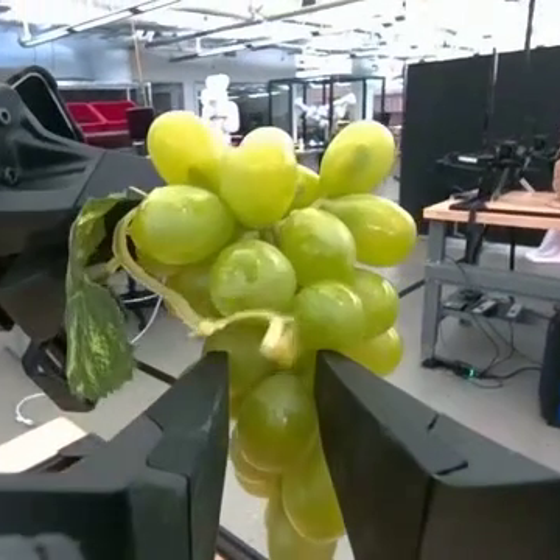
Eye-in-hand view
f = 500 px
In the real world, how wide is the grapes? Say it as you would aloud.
Seventeen millimetres
